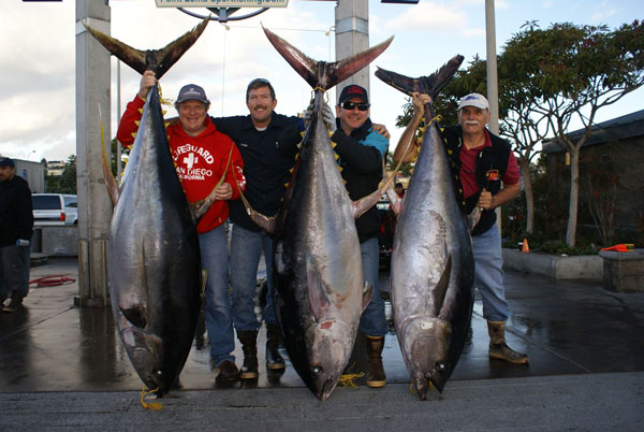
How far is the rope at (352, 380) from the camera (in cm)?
290.2
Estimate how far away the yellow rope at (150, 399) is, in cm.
259.8
